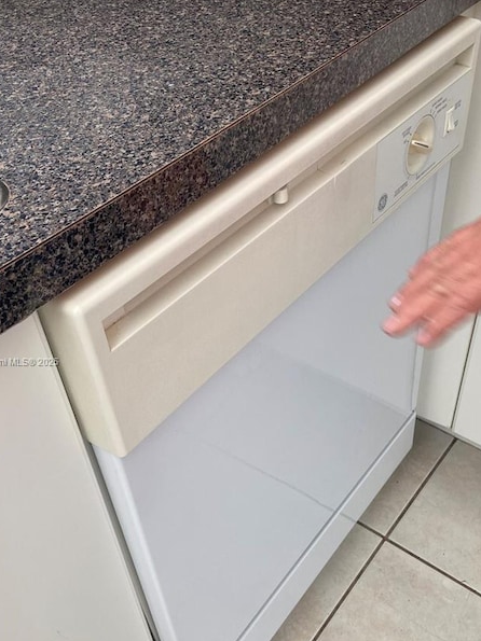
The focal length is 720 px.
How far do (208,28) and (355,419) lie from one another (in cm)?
53

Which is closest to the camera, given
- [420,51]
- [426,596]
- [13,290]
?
[13,290]

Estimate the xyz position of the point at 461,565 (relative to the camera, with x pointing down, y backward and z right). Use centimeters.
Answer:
(41, -117, 37)

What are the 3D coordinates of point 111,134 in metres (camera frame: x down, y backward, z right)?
(-0.13, -0.53, -0.09)

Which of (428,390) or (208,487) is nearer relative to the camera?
(208,487)

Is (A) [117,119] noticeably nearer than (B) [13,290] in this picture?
No

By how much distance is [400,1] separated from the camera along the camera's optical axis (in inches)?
27.9

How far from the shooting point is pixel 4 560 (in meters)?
0.54

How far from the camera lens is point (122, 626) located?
27.8 inches

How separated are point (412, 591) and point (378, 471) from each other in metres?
0.21

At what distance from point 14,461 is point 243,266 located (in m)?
0.23

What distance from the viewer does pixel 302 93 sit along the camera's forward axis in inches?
23.1

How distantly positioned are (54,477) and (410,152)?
50cm

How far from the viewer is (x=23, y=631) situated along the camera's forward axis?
0.59 meters

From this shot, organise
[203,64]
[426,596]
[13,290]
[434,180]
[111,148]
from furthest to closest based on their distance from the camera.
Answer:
1. [426,596]
2. [434,180]
3. [203,64]
4. [111,148]
5. [13,290]

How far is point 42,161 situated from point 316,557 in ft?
2.42

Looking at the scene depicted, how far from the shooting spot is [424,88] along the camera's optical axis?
2.55 feet

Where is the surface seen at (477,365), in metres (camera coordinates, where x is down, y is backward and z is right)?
(0.07, -1.13, 0.38)

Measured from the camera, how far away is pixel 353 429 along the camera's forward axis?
0.99 metres

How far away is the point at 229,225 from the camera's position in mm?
558

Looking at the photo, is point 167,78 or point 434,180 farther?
point 434,180

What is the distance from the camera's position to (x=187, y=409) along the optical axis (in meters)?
0.62

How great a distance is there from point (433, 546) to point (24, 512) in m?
0.86
